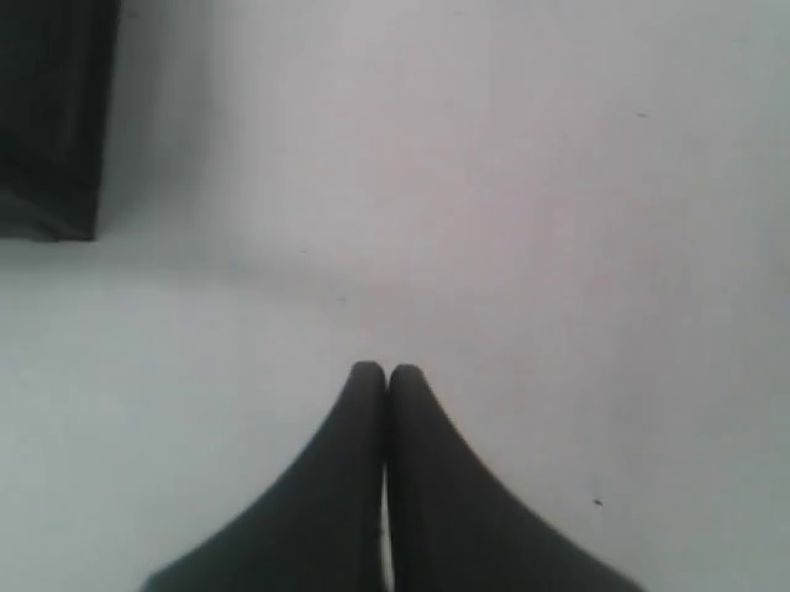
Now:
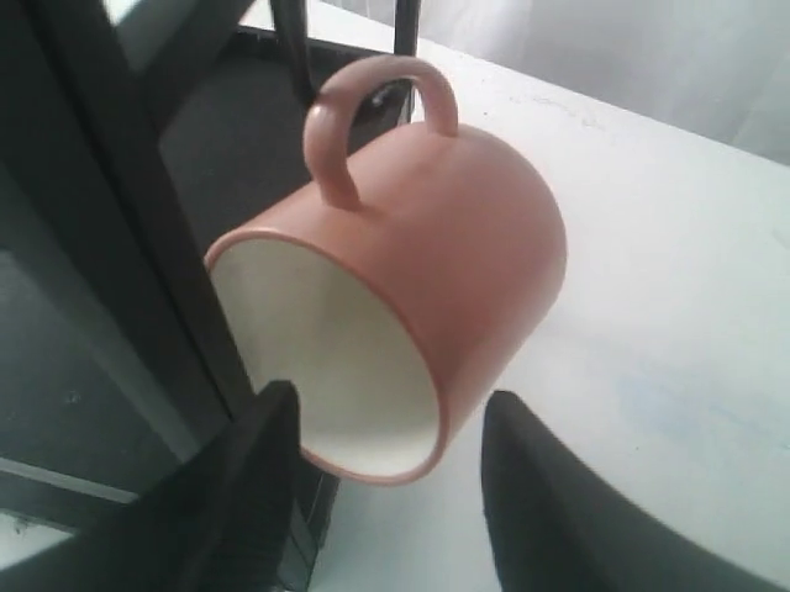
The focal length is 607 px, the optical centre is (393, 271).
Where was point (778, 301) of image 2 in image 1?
out of view
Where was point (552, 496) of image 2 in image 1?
on the gripper
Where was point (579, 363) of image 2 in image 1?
out of view
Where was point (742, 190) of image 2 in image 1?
out of view
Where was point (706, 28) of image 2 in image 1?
out of view
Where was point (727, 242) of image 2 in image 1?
out of view
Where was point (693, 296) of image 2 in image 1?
out of view
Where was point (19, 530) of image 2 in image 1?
out of view
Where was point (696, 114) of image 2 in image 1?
out of view
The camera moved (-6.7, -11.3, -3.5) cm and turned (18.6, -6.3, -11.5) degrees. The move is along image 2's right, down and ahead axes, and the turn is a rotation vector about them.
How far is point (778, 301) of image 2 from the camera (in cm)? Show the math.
Same point in image 1: out of view, so can't triangulate
Depth by eye ≈ 44.8 cm
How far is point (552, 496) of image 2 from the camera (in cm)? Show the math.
Same point in image 1: it moves with the camera, so can't triangulate
Depth by eye ≈ 8.0 cm
